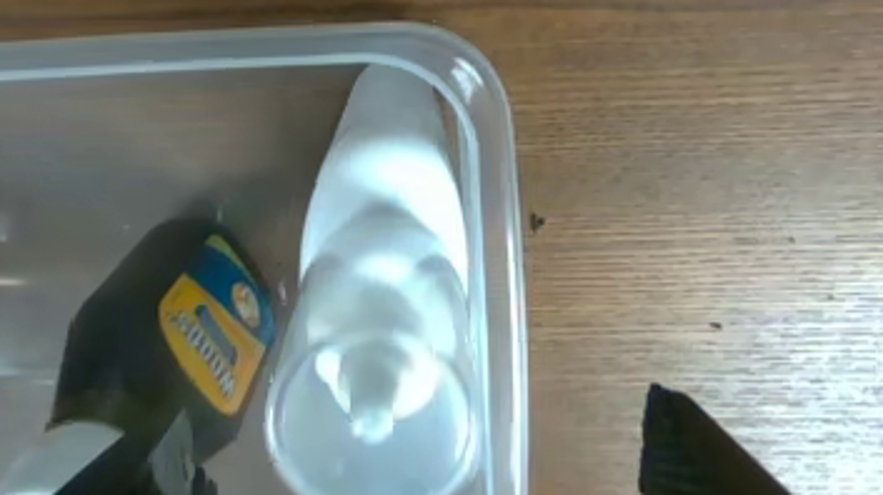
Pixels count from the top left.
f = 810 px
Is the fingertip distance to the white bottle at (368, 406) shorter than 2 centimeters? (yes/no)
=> No.
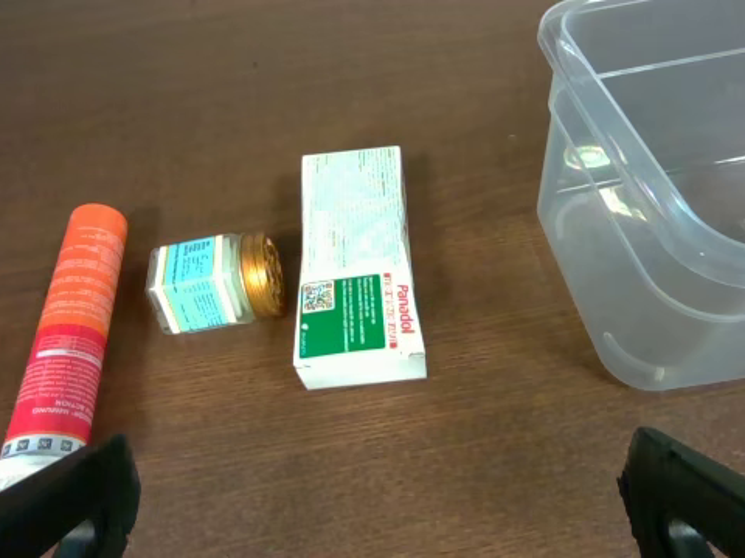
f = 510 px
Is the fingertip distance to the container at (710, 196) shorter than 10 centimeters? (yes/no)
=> No.
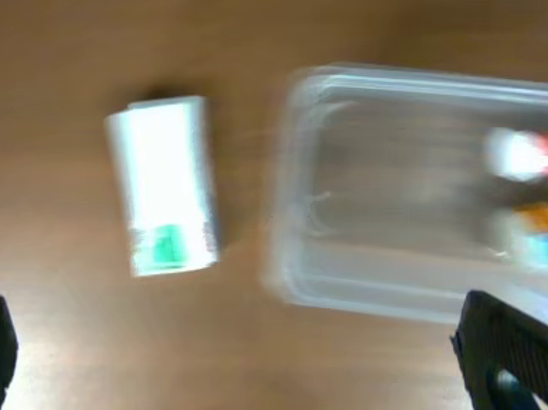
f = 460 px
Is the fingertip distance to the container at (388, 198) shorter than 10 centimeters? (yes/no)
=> No.
